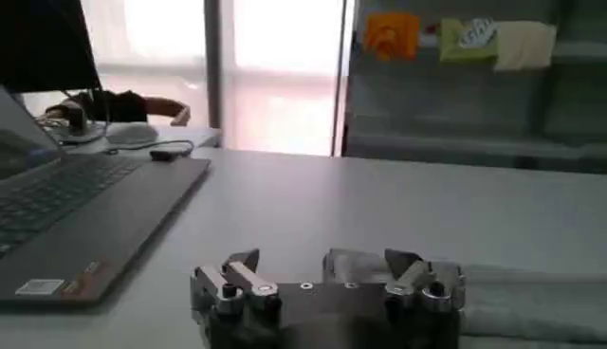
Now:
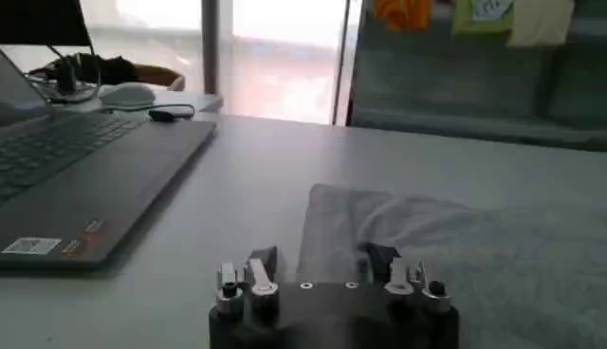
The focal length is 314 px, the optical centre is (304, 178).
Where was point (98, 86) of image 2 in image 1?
[106, 125]
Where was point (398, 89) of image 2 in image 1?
[394, 113]
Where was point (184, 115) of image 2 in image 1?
[182, 153]
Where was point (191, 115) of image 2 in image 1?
[188, 152]
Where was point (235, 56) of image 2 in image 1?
[238, 86]
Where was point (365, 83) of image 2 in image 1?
[362, 109]
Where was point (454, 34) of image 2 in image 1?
[442, 61]
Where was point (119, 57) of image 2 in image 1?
[129, 91]
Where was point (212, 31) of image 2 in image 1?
[216, 64]
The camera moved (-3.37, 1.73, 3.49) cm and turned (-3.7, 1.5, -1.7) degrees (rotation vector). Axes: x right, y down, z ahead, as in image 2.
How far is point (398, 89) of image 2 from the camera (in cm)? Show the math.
Same point in image 1: (394, 113)
Lens distortion: small
With the camera's turn undone = (394, 113) rotated by (3.7, -1.5, 1.7) degrees = (389, 95)
Shift in x = 389 - 398 = -9 px, too small to triangulate
Depth ≈ 147.2 cm
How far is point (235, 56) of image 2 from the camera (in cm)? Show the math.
Same point in image 1: (238, 86)
Lens distortion: small
With the camera's turn undone = (238, 86) rotated by (3.7, -1.5, 1.7) degrees = (231, 61)
Shift in y = 61 - 56 = 5 px, too small to triangulate
Depth ≈ 167.6 cm
